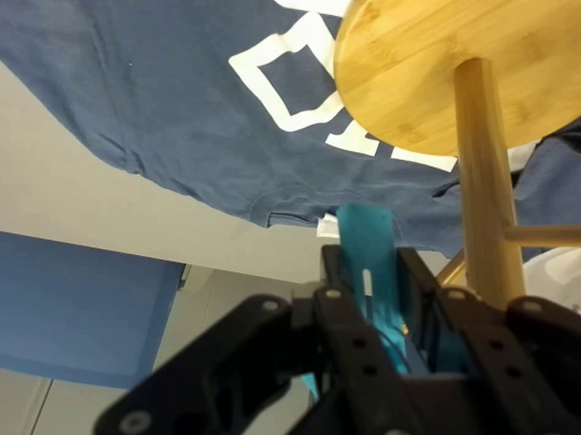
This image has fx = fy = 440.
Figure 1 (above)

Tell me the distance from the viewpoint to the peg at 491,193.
~0.204 m

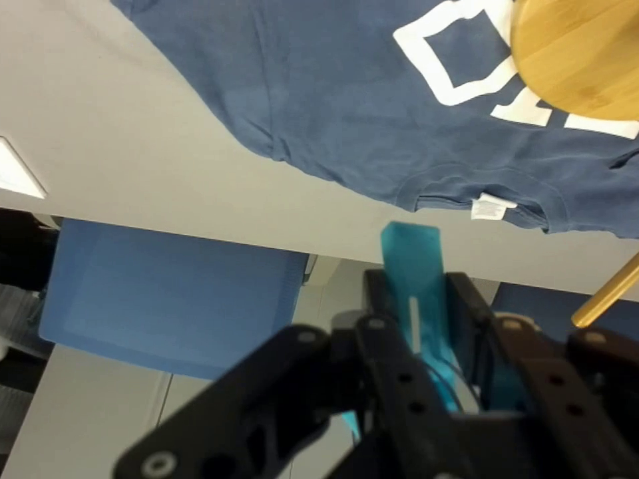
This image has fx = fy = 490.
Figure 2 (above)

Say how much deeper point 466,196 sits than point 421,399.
~0.367 m

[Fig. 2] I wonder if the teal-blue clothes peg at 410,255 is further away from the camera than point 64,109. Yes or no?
no

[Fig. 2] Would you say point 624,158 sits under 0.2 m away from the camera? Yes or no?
no

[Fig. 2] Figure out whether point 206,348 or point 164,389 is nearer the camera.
point 206,348

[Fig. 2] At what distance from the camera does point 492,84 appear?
~0.332 m

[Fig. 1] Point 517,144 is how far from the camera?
~0.309 m

